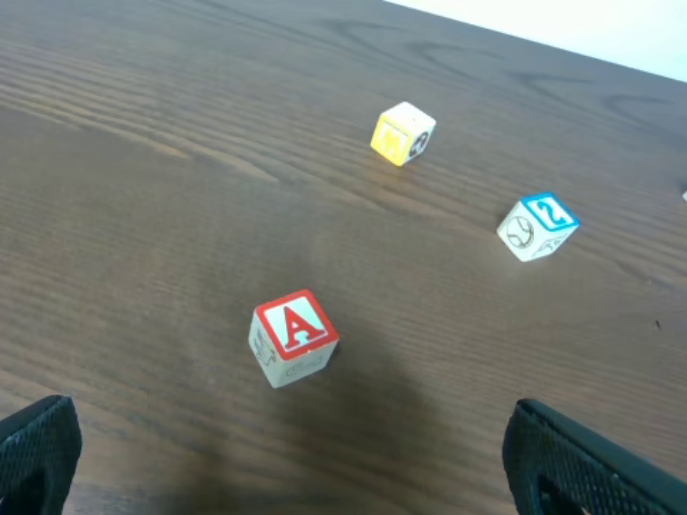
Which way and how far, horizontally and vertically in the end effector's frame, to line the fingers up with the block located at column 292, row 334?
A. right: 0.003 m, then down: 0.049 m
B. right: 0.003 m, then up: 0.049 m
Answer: A.
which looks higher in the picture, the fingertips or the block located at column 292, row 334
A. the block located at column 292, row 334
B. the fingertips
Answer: A.
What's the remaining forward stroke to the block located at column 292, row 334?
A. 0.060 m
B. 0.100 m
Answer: B.
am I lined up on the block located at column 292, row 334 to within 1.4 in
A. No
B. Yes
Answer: A.
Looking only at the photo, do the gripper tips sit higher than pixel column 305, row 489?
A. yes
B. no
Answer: A.
